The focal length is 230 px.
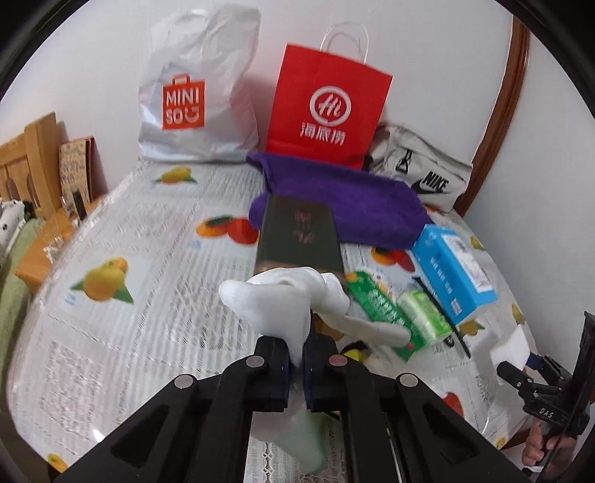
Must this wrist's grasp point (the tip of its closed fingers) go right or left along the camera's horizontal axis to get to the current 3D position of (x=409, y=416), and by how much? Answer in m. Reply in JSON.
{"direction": "right", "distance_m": 0.035}

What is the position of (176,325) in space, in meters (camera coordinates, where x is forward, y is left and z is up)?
(0.184, 0.108, -0.062)

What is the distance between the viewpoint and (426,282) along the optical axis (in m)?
0.31

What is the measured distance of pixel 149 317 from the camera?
0.18 m

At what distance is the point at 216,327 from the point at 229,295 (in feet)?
0.36

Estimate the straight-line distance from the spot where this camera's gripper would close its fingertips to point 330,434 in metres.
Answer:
0.12

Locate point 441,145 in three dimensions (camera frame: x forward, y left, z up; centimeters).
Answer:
(56.1, -47.9, 36.7)

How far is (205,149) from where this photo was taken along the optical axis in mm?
372

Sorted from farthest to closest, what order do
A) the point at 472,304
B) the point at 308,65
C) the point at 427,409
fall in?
the point at 308,65, the point at 472,304, the point at 427,409

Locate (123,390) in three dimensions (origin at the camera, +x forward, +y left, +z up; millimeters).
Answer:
(126, 142, -110)

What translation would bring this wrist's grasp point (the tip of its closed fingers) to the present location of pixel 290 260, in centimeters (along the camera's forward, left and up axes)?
(6.0, 0.2, 3.3)

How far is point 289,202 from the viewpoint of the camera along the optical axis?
0.829 feet

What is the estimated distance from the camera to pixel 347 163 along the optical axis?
18.96 inches

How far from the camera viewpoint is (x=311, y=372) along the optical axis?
0.08 metres

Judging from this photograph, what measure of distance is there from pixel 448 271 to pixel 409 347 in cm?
14.4

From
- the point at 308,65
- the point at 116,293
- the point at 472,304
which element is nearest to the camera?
the point at 116,293

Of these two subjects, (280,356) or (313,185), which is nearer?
(280,356)

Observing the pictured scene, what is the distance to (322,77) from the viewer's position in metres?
0.34

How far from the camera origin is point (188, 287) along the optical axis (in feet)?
0.71

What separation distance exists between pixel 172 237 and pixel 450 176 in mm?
658

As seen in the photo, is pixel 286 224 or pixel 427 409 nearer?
pixel 427 409

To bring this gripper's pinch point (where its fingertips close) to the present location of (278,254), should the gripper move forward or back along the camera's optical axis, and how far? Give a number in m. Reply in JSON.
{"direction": "forward", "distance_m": 0.062}

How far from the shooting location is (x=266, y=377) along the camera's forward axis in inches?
2.97

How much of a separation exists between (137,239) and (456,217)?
798 mm

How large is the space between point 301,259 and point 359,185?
0.35 meters

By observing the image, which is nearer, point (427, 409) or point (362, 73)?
point (427, 409)

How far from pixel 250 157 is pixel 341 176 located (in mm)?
197
